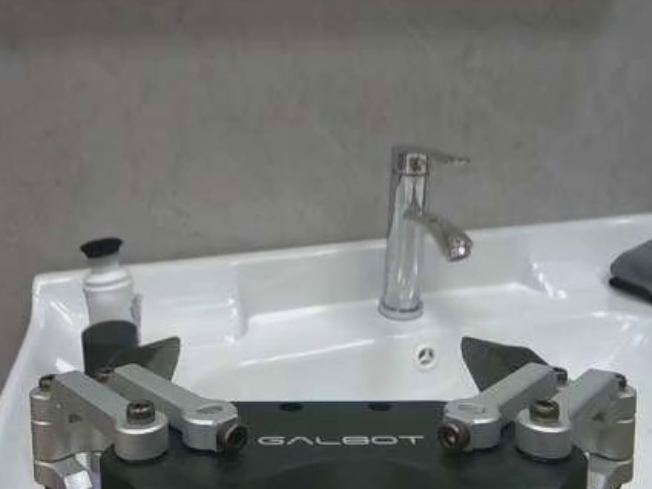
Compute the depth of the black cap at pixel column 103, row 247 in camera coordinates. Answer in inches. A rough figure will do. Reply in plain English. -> Along the camera's viewing axis, the black cap at pixel column 103, row 247 is 18 in out.
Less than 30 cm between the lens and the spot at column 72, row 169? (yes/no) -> No
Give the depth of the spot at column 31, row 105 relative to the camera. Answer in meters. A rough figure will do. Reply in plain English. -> From the viewpoint of this photo, the spot at column 31, row 105 is 0.60 m away.
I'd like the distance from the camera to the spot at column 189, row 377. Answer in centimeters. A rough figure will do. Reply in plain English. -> In this image, the depth of the spot at column 189, row 377 is roughly 57 cm.
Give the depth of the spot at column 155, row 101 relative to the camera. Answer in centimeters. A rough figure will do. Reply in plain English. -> The spot at column 155, row 101 lies at roughly 63 cm from the camera.
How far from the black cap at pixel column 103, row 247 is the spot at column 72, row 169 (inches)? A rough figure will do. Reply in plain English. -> Measured in 3D, the distance from the spot at column 72, row 169 to the black cap at pixel column 103, row 247 is 8 in.
